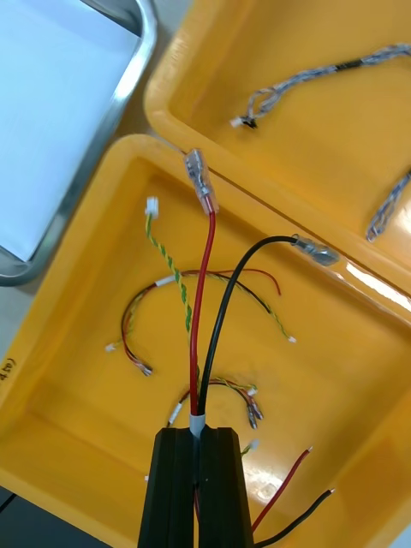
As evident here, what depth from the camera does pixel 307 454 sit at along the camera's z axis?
1.079ft

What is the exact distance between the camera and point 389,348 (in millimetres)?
305

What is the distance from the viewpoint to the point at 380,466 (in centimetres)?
29.8

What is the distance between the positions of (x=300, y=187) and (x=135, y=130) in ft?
0.479

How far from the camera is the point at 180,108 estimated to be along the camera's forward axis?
24.1 cm

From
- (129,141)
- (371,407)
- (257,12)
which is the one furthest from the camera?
(371,407)

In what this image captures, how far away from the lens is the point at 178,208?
29.0 centimetres

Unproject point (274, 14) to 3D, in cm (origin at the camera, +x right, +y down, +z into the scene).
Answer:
(5.9, -19.9, 25.7)

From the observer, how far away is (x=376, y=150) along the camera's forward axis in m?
0.272

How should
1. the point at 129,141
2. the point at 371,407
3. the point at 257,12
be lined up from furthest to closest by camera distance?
the point at 371,407, the point at 257,12, the point at 129,141

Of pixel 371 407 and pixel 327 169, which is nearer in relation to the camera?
pixel 327 169

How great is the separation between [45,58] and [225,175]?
18.6 cm

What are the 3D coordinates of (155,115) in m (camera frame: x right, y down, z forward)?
(-0.027, -0.102, 0.216)

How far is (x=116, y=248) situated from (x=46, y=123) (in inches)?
4.69

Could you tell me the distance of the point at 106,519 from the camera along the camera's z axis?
29.1cm

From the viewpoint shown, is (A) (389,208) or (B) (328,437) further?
(B) (328,437)

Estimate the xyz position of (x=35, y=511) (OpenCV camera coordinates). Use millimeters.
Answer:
(-173, 252, 355)

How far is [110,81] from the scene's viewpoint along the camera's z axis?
0.272 m

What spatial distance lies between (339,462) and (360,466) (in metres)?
0.019

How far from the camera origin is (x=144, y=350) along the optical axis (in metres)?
0.318

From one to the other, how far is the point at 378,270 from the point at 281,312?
0.318ft

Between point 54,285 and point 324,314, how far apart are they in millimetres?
226
